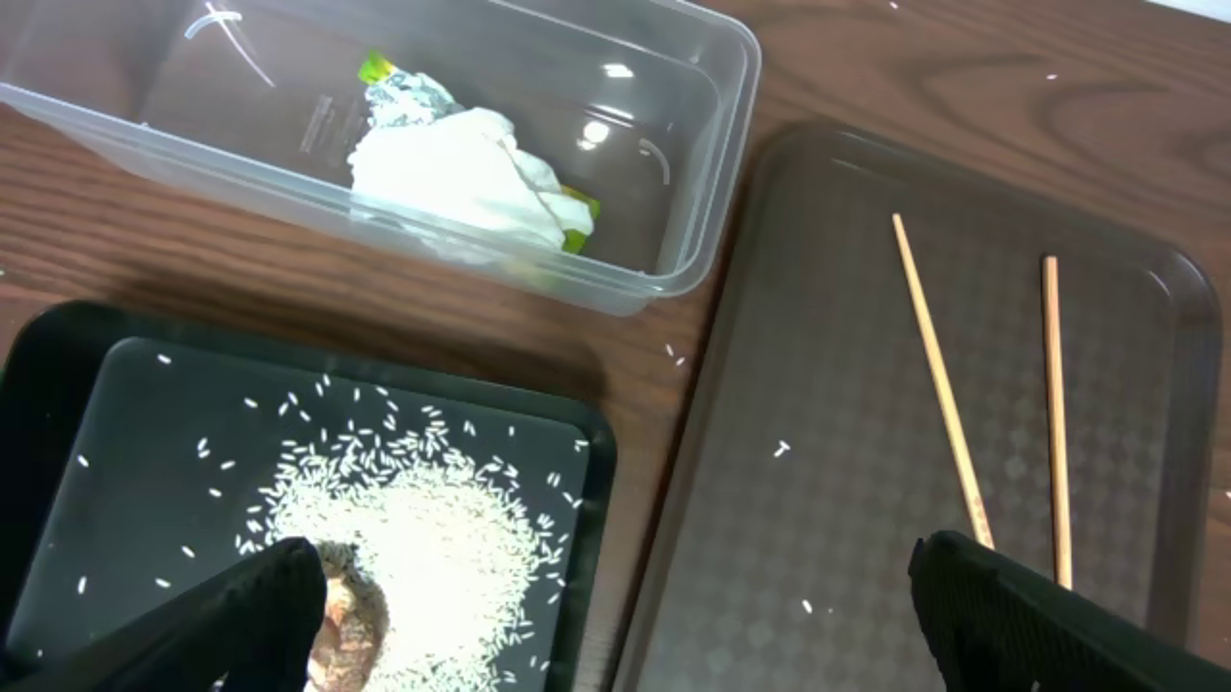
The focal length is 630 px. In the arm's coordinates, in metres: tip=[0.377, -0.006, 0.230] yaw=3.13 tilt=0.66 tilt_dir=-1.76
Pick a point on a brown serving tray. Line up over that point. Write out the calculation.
Brown serving tray: at (828, 385)
Going straight down, the gripper lands at: (553, 497)
Offset right in the picture ~ 0.152 m
Offset up in the picture ~ 0.063 m
Picture right, in the arm's axes = (cos(yaw), sin(yaw)) = (cos(3.13), sin(3.13)) = (-1.000, 0.012)
Picture up, in the arm's axes = (-sin(yaw), cos(yaw)) = (-0.012, -1.000)
Move = offset right * picture right + offset up * picture up = 0.152 * (-1.000, 0.012) + 0.063 * (-0.012, -1.000) = (-0.153, -0.061) m
New position = tip + move = (0.377, -0.006) + (-0.153, -0.061) = (0.224, -0.067) m
Distance to move = sqrt((-0.153)**2 + (-0.061)**2) = 0.165 m
Lined up to begin with (within 0.02 m)? 0.165 >= 0.02, so no
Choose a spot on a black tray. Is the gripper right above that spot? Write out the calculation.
Black tray: at (77, 385)
Going straight down, the gripper lands at: (553, 497)
Offset right in the picture ~ -0.234 m
Offset up in the picture ~ 0.051 m
Picture right, in the arm's axes = (cos(yaw), sin(yaw)) = (cos(3.13), sin(3.13)) = (-1.000, 0.012)
Picture up, in the arm's axes = (-sin(yaw), cos(yaw)) = (-0.012, -1.000)
Move = offset right * picture right + offset up * picture up = -0.234 * (-1.000, 0.012) + 0.051 * (-0.012, -1.000) = (0.233, -0.054) m
New position = tip + move = (0.377, -0.006) + (0.233, -0.054) = (0.610, -0.060) m
Distance to move = sqrt(0.233**2 + (-0.054)**2) = 0.239 m
Lined up (within 0.02 m)? 0.239 >= 0.02, so no
